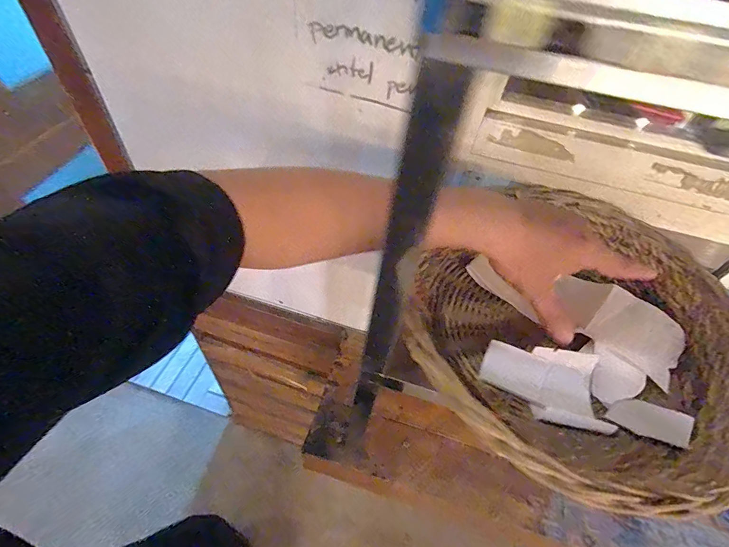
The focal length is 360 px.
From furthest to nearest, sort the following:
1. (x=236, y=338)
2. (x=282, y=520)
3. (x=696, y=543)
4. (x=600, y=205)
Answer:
1. (x=282, y=520)
2. (x=236, y=338)
3. (x=696, y=543)
4. (x=600, y=205)

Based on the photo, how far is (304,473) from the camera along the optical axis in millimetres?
1364

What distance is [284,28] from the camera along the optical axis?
35.4 centimetres

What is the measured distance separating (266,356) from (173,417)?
90.2 cm

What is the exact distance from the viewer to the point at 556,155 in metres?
0.41

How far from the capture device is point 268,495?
1355mm

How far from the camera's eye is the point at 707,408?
31.2 cm

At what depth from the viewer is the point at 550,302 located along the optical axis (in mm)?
326

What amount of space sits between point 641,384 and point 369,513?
48.82 inches

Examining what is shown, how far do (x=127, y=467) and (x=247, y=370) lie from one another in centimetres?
85.7

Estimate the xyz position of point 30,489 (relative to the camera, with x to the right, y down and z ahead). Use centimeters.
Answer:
(-118.4, 76.4, 129.0)

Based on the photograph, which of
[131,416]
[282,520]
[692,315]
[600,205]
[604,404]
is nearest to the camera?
[604,404]

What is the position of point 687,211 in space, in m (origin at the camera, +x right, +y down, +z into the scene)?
(0.361, -0.070, 0.406)

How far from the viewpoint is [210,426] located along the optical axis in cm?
154.9

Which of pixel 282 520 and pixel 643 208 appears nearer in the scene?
pixel 643 208

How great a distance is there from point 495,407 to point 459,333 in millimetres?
78

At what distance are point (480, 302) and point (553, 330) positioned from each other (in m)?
0.08

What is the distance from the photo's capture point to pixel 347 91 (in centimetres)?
38.0

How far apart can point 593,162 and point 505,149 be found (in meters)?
0.09

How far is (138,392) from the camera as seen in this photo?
1539mm

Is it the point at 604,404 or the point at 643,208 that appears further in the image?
the point at 643,208

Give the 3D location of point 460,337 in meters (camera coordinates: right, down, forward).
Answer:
(0.098, 0.065, 0.371)
